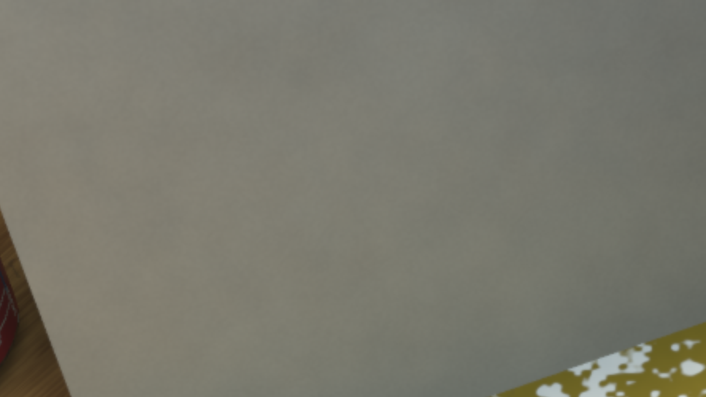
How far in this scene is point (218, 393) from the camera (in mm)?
349

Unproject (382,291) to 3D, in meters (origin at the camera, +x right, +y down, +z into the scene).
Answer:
(0.005, 0.017, 0.347)

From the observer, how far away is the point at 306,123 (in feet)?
1.063

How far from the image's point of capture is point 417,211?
1.116 feet

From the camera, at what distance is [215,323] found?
341 mm

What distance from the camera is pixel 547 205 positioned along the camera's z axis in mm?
347

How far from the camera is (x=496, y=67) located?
1.078 feet

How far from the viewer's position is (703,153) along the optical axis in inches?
13.81

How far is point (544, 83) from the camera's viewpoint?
33.3cm

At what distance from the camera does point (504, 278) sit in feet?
1.160
